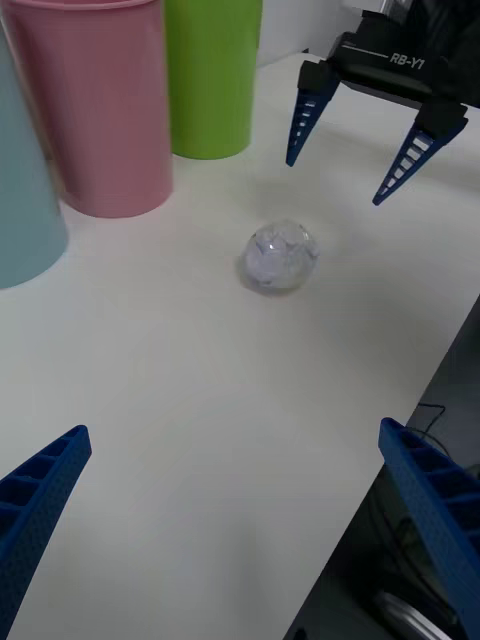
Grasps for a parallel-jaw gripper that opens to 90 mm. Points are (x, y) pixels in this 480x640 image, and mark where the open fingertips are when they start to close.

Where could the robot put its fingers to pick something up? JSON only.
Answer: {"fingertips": [[240, 248], [322, 262]]}

